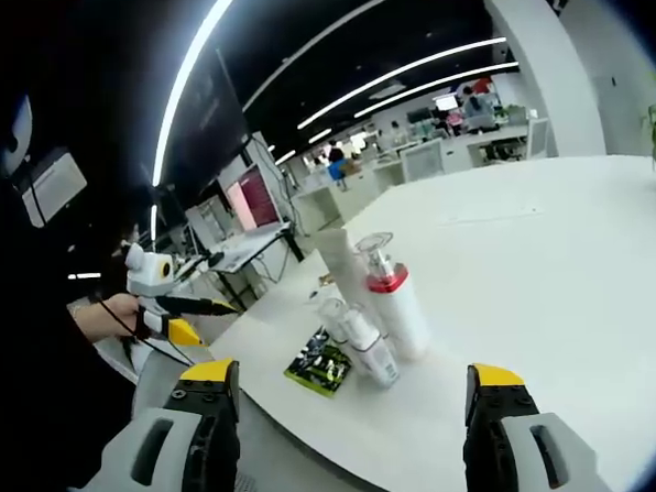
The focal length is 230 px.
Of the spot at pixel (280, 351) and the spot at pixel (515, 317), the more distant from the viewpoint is the spot at pixel (280, 351).
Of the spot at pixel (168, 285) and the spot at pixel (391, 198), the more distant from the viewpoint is the spot at pixel (391, 198).
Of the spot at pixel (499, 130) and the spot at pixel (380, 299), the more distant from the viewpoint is the spot at pixel (499, 130).
